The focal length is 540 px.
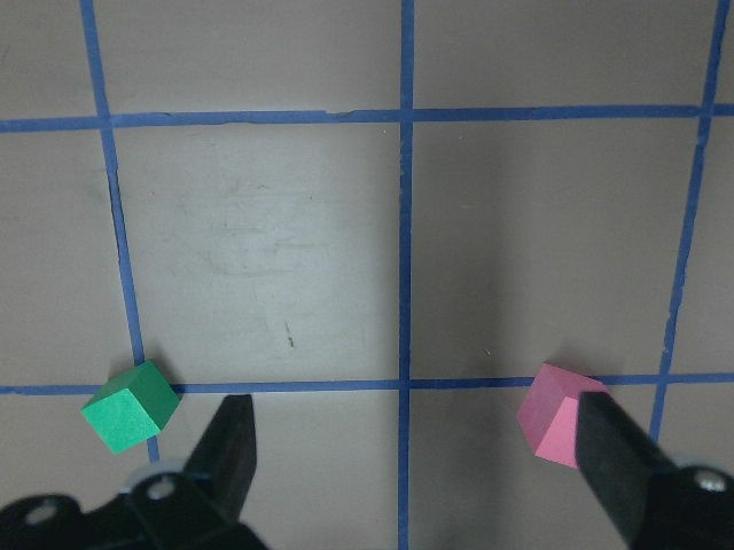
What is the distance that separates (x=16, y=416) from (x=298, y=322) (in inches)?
11.07

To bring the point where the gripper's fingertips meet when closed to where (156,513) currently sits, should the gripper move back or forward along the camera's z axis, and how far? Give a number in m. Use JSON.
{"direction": "back", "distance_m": 0.068}

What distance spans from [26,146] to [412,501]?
18.27 inches

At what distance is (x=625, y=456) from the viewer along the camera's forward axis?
0.115 meters

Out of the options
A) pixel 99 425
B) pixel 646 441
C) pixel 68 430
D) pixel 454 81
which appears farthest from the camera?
pixel 68 430

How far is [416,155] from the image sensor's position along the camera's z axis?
1.415ft

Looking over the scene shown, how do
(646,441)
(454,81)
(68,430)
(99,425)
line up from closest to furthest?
(646,441) → (454,81) → (99,425) → (68,430)

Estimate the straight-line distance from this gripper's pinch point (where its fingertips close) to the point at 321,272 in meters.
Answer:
0.308

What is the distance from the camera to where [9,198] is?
43.7cm

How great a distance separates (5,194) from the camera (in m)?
0.436

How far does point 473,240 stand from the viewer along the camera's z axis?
45.2cm

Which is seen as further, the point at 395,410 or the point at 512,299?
the point at 395,410

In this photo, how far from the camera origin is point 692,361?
48.8 centimetres

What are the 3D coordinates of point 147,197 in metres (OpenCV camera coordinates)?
(-0.187, -0.062, 0.438)

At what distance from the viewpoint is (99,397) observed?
0.448m

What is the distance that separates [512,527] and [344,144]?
1.341 ft

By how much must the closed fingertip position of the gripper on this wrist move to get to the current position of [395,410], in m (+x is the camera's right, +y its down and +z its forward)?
(0.006, 0.089, 0.340)

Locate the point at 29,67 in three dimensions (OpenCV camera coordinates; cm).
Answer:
(-26.5, -15.8, 40.8)

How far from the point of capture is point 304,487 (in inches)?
20.55

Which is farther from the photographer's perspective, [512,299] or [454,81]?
[512,299]

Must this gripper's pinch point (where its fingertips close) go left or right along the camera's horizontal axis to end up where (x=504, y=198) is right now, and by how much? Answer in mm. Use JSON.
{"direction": "right", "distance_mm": 94}

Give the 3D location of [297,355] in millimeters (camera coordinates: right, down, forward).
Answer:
(-70, 74, 481)

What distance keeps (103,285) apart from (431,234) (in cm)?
28.4

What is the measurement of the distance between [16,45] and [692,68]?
0.518 metres

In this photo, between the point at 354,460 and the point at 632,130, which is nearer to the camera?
the point at 632,130

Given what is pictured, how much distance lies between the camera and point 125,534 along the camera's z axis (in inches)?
3.64

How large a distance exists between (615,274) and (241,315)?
12.84 inches
